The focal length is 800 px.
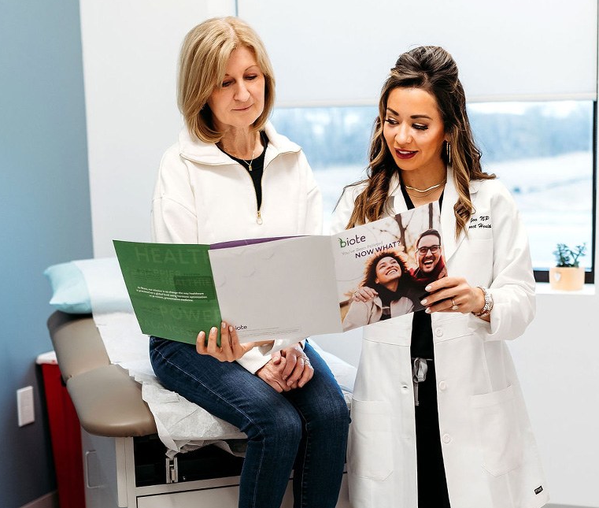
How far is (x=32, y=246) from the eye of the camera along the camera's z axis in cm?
262

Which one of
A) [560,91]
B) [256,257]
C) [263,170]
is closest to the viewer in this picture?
[256,257]

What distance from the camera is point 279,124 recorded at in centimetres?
289

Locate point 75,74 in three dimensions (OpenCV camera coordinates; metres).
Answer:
(-0.78, -0.62, 2.79)

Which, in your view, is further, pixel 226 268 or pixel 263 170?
pixel 263 170

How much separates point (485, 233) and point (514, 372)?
305mm

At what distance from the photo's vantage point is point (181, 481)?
176 cm

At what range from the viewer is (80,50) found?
281 centimetres

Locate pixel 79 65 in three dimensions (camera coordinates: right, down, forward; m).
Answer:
(-0.77, -0.66, 2.80)

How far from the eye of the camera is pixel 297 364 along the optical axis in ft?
5.57

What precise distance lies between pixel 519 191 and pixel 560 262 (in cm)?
28

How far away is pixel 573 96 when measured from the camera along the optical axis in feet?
7.86

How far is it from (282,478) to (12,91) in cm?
158

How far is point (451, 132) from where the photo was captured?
1583mm

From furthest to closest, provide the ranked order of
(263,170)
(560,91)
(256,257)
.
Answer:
1. (560,91)
2. (263,170)
3. (256,257)

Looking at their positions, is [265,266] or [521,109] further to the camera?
[521,109]

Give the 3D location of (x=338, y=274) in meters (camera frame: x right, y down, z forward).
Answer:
(0.07, 0.04, 1.41)

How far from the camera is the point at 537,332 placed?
2.45 m

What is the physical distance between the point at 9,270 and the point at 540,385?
1697 millimetres

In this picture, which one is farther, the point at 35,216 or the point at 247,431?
the point at 35,216

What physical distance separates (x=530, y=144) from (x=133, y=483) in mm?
1665

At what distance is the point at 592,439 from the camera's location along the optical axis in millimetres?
2441

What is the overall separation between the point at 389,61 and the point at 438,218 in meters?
1.32
